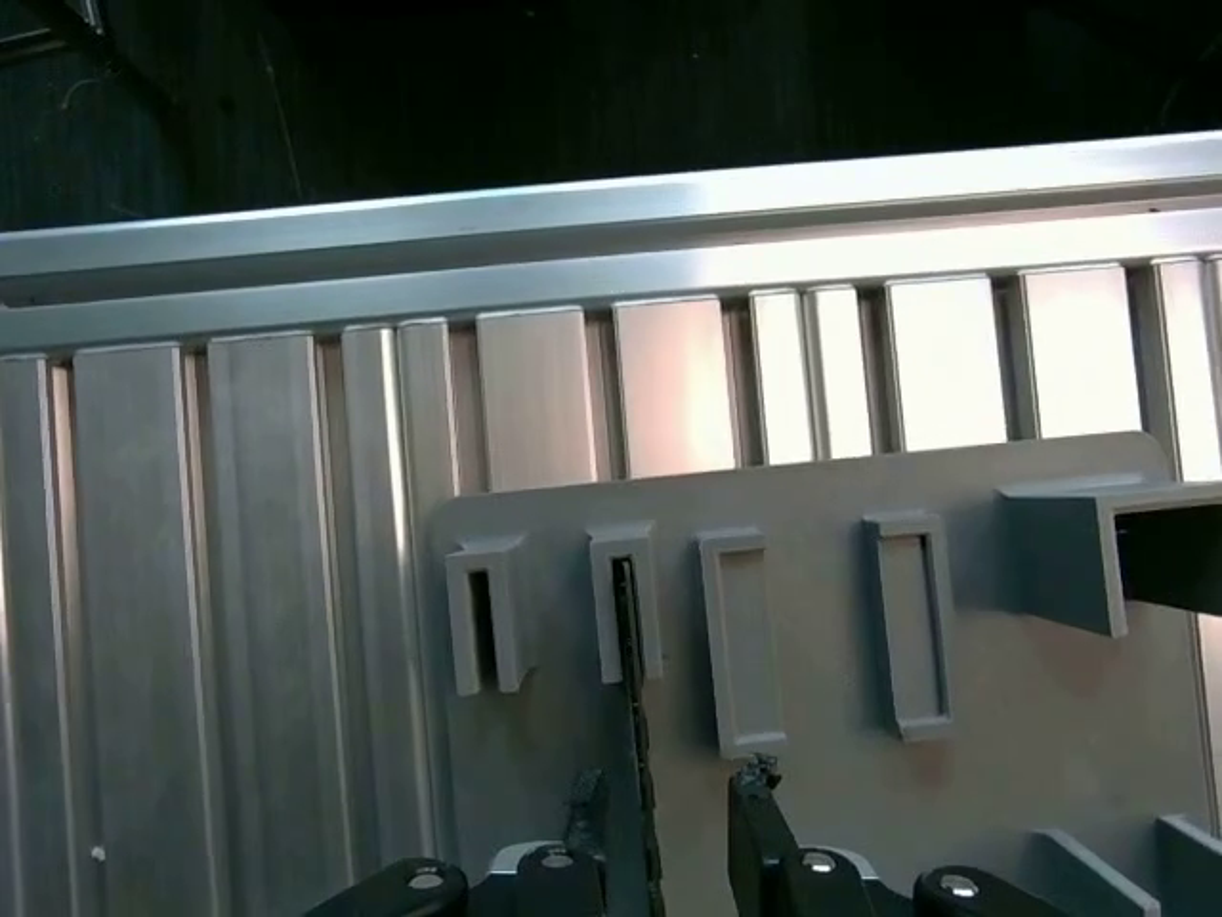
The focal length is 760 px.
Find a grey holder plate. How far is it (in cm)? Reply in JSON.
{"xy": [846, 621], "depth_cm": 20.9}
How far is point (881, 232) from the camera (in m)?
0.222
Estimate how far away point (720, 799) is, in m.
0.209
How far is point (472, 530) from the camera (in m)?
0.211
